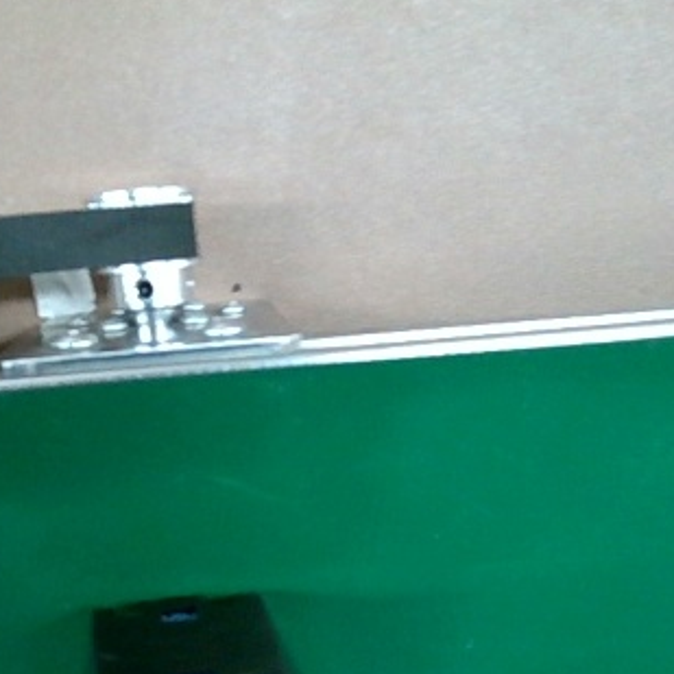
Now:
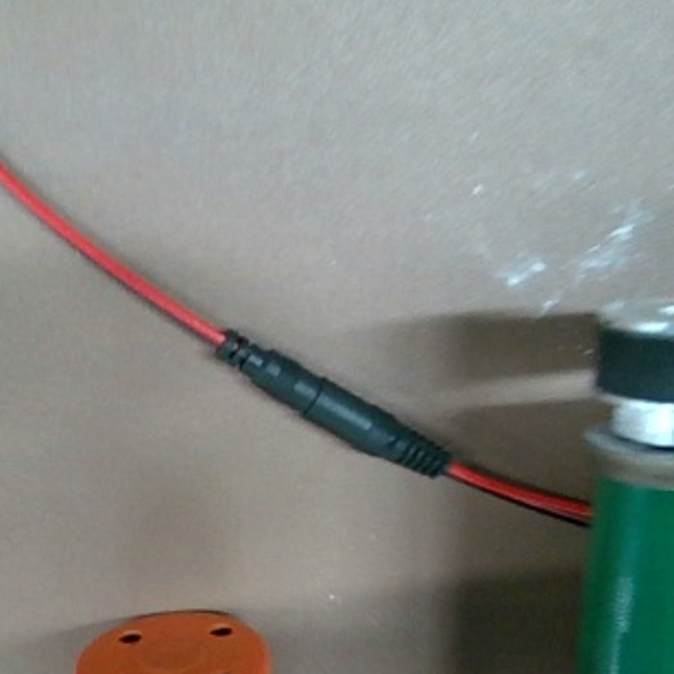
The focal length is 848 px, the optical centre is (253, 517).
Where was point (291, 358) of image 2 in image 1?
out of view
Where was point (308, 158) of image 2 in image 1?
out of view
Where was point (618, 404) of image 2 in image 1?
out of view
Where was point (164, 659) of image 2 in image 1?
out of view
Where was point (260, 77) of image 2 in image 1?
out of view
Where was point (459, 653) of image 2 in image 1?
out of view
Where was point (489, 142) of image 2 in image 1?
out of view
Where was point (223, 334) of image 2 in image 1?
out of view
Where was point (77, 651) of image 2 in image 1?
out of view
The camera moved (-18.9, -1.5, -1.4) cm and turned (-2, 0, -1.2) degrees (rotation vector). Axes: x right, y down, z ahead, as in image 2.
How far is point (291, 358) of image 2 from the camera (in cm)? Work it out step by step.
Same point in image 1: out of view, so can't triangulate
Estimated depth: about 19.0 cm
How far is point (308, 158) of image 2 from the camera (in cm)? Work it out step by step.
Same point in image 1: out of view, so can't triangulate
Estimated depth: about 17.7 cm
